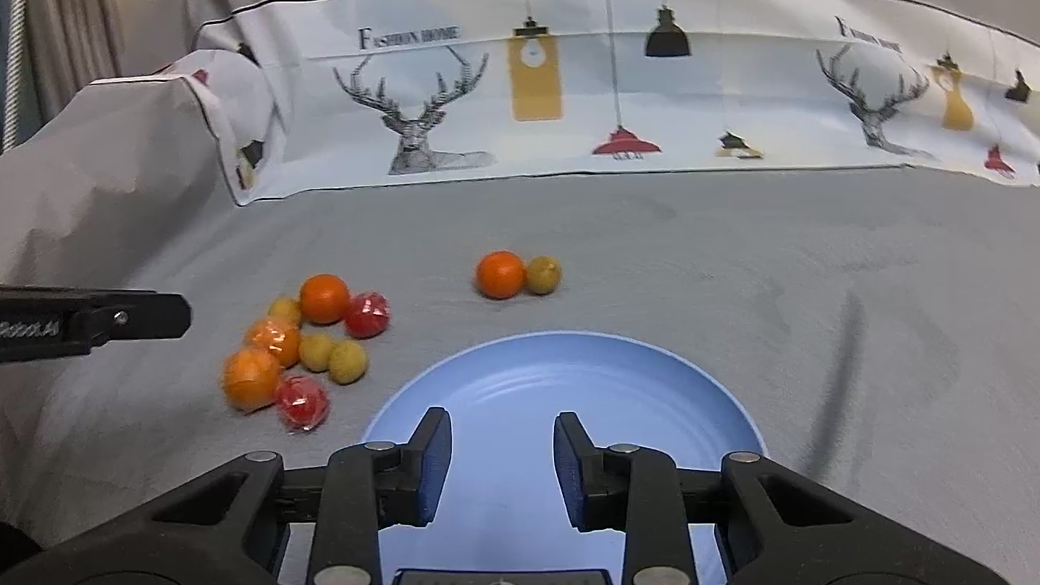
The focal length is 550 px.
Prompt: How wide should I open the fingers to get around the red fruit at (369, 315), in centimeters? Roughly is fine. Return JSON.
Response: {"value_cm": 3}

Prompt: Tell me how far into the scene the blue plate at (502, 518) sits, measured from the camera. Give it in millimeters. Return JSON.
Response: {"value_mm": 244}

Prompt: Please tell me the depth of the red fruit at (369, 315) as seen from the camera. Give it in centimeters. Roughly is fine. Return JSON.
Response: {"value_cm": 36}

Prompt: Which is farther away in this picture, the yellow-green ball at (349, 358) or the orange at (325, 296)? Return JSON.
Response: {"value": "orange"}

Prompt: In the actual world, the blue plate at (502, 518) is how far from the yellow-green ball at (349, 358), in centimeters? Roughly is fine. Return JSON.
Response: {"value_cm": 14}

